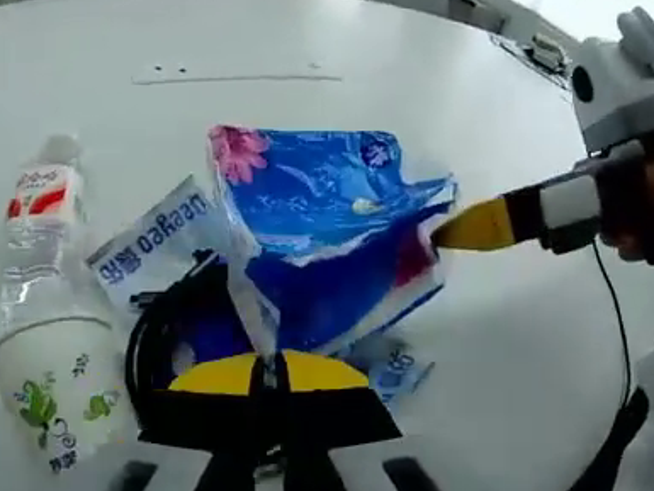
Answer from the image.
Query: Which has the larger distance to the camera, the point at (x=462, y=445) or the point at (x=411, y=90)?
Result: the point at (x=411, y=90)
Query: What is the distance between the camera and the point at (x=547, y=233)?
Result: 160 millimeters
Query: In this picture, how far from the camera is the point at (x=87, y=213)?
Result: 231 millimeters
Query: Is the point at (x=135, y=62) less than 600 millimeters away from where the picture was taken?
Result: yes
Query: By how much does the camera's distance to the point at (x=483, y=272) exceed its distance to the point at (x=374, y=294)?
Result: 143 millimeters
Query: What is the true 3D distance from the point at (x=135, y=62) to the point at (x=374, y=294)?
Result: 445 millimeters
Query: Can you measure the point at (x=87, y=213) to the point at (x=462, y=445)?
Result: 321 millimeters
